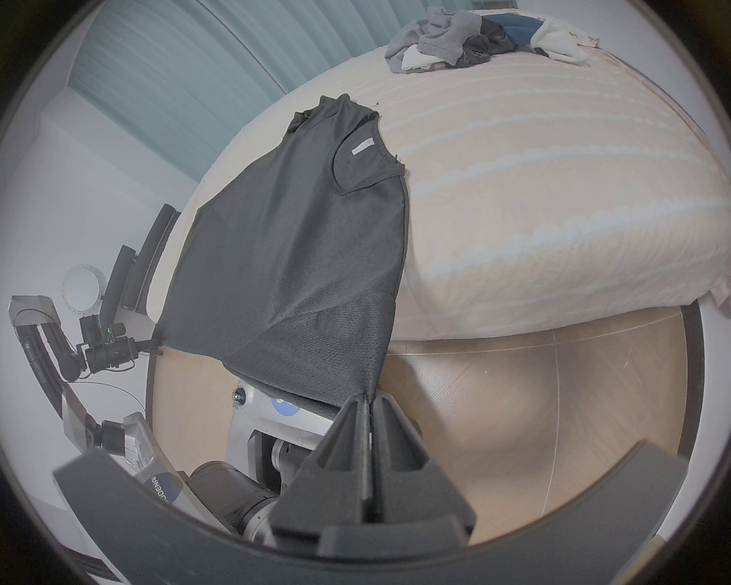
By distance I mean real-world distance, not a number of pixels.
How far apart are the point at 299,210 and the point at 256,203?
0.139 metres

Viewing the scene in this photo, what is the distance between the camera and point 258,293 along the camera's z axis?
0.227m

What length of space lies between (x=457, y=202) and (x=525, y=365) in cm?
50.0

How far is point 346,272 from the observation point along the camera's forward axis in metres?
0.171

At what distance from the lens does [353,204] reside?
0.197 meters

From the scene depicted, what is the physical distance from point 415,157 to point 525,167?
0.109m

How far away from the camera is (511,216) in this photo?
0.122m

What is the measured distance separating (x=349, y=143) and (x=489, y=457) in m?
0.723

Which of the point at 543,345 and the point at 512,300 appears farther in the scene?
the point at 543,345

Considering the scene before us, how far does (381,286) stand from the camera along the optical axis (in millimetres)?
147

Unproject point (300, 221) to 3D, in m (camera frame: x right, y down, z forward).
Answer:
(-0.072, -0.081, 0.209)

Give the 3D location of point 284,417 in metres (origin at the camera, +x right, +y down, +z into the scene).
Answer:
(-0.156, 0.244, 0.329)

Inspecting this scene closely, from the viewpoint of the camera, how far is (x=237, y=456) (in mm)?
357

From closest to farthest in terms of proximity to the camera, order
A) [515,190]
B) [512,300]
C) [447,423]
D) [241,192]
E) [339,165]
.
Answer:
[515,190] → [512,300] → [339,165] → [241,192] → [447,423]

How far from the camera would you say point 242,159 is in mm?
508

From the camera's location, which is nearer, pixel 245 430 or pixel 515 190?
pixel 515 190

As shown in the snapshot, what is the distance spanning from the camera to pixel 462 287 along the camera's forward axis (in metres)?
0.162

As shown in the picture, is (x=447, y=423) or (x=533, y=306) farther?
(x=447, y=423)

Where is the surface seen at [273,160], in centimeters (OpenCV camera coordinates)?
(-19.2, -27.7, 34.4)

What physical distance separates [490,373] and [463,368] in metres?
0.071

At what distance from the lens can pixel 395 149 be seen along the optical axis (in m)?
0.199

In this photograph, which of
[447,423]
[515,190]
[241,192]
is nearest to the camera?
[515,190]

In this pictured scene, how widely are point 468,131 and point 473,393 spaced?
532 millimetres
